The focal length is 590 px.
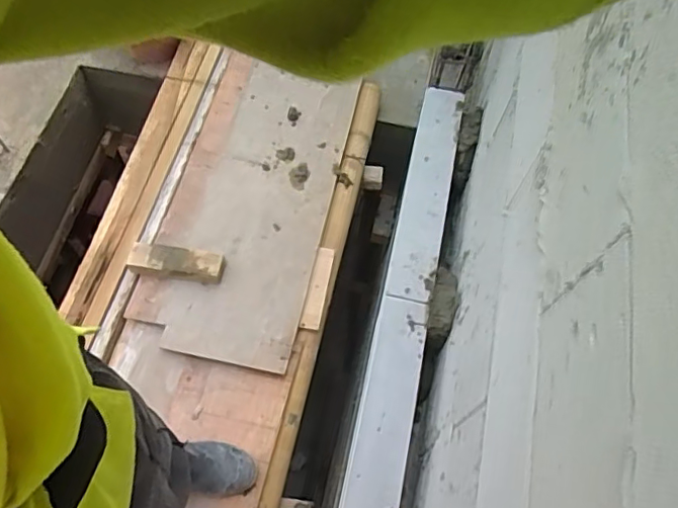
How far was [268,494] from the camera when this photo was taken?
1.195m

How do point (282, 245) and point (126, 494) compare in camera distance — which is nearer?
point (126, 494)

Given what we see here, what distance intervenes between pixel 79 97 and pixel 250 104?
2.123 ft

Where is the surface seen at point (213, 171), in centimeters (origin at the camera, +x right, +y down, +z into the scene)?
(-33.8, -22.1, 158.6)

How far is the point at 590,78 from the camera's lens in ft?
2.248

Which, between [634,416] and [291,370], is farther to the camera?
[291,370]

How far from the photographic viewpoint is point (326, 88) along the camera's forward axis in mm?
1622

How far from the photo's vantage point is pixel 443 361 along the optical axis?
3.966 feet

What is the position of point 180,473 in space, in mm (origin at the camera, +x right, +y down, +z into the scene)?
(-199, 276, 743)

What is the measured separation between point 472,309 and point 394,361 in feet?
0.687

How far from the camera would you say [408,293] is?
1.275 meters

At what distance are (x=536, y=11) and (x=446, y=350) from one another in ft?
3.825

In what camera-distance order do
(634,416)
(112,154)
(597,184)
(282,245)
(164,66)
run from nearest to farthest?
(634,416) < (597,184) < (282,245) < (164,66) < (112,154)

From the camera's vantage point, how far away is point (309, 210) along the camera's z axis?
60.79 inches

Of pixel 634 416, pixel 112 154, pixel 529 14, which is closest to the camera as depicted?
pixel 529 14

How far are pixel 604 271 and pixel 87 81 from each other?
1913 millimetres

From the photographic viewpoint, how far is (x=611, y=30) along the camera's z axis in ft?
2.130

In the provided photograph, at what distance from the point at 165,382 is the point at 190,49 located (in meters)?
1.054

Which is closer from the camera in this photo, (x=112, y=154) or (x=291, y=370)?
(x=291, y=370)

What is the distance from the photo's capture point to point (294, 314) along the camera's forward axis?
1360 mm

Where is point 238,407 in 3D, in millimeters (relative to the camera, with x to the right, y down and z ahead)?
(-217, 331, 1274)

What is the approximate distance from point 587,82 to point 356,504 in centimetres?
81.3

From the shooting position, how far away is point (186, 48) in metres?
1.848
